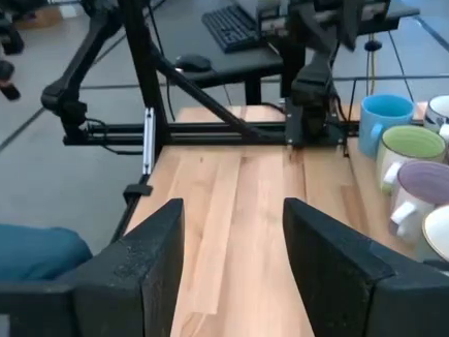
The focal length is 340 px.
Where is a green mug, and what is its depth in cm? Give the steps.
Position in the image: (409, 142)
Edge pixels: (377, 168), (434, 133)
Size in pixels = √((434 − 377)² + (168 − 133)²) = 67 px
Actual size ≈ 10.1 cm
Depth = focal length × actual size ÷ size in pixels = 340 × 10.1 ÷ 67 = 51.3 cm
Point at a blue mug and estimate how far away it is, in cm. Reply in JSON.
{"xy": [388, 110], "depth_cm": 62.7}
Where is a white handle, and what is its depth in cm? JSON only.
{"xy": [392, 171], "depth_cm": 48.5}
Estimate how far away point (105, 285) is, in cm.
5.6
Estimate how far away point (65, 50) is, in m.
4.177
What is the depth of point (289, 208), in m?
0.103
